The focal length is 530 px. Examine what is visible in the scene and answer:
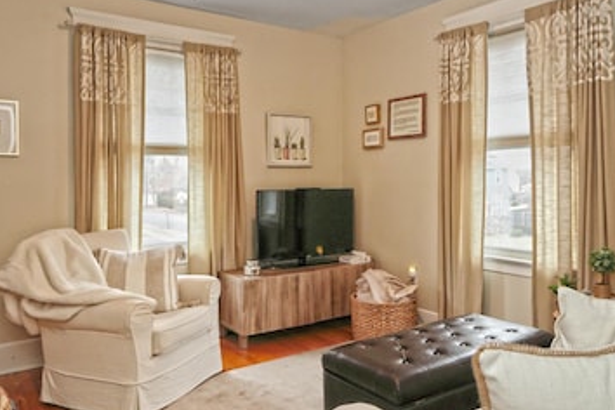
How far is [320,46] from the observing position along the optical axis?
4950 mm

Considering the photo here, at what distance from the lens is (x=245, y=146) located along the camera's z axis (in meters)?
4.52

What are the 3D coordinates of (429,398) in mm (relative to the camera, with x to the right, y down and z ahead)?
(513, 807, 2227)

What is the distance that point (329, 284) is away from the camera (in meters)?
4.35

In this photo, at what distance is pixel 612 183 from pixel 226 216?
2.76 metres

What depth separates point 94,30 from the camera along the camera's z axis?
3686 millimetres

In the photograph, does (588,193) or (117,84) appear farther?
(117,84)

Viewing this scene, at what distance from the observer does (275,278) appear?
4071 mm

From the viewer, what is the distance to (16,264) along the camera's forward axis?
2958 millimetres

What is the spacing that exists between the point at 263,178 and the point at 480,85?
1965 mm

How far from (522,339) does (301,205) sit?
2.25m

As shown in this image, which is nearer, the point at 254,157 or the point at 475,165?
the point at 475,165

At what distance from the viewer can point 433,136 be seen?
163 inches

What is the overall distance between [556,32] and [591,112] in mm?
567

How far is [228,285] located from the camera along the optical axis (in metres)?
4.13

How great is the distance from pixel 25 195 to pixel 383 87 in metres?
2.94

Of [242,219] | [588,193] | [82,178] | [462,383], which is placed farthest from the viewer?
[242,219]

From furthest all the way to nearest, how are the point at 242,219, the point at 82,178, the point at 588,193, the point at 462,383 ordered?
1. the point at 242,219
2. the point at 82,178
3. the point at 588,193
4. the point at 462,383

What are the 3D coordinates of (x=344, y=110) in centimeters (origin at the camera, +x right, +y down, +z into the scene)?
(37, -93, 507)

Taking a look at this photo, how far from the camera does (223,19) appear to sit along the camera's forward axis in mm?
4365

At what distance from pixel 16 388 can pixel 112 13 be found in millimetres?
2603

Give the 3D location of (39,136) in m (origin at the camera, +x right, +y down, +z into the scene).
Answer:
(-1.83, -0.47, 3.60)

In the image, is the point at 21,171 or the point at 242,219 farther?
the point at 242,219
